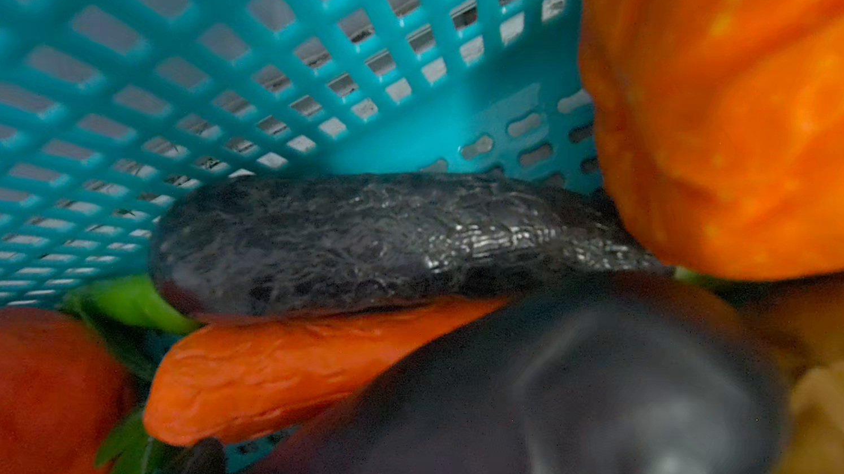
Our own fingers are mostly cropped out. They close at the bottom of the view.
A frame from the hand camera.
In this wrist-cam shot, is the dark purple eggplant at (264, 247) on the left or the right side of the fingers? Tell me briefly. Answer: Left, I think.
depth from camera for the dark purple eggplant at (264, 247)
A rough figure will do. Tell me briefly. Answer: Somewhere near 4 inches.
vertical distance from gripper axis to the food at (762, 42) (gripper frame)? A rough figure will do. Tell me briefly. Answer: That's 3 inches up, gripper frame.
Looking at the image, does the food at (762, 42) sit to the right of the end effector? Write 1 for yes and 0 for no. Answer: 1
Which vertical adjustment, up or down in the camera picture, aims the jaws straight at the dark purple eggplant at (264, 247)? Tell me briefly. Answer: Up, as the camera sees it.
